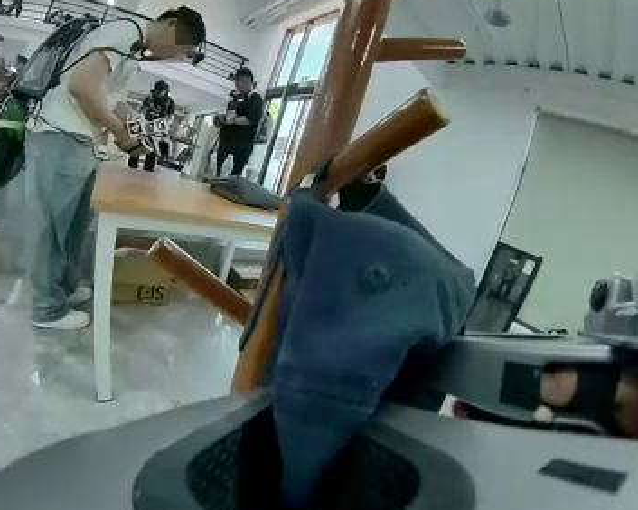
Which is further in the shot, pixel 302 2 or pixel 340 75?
pixel 302 2

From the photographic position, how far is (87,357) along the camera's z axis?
896 millimetres

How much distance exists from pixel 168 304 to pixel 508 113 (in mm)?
3567

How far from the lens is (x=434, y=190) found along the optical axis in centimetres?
304.5

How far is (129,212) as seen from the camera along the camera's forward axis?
0.630 metres

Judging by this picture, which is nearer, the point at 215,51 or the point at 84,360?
the point at 84,360

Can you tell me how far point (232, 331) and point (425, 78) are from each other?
331.6 centimetres

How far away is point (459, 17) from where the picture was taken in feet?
6.151

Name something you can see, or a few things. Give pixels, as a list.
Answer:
- peg (382, 141)
- cap (360, 301)

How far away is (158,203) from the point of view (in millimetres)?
740

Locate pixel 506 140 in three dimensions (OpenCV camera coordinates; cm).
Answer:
(198.5, -118.2, 246.7)

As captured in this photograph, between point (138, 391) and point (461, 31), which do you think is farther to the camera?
point (461, 31)

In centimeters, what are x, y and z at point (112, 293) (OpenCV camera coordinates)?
(-117.3, 23.0, 130.5)

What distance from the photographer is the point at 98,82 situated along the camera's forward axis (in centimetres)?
71.8

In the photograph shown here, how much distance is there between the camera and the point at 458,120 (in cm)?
278.6

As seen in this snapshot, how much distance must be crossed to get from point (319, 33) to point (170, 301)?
594.7 centimetres

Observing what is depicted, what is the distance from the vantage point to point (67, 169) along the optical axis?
77.7 cm

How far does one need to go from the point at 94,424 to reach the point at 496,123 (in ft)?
12.442
